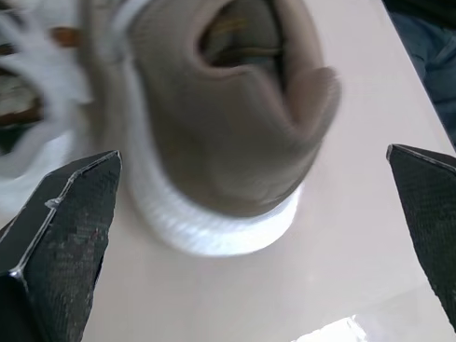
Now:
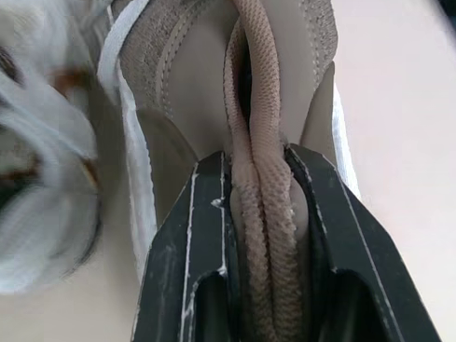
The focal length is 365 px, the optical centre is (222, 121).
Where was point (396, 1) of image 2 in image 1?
out of view
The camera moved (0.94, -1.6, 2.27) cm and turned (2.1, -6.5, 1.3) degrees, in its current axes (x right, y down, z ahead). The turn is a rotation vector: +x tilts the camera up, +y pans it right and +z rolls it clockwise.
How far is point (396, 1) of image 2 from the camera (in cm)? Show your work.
Match in image 1: out of view, so can't triangulate
Depth ≈ 26.7 cm
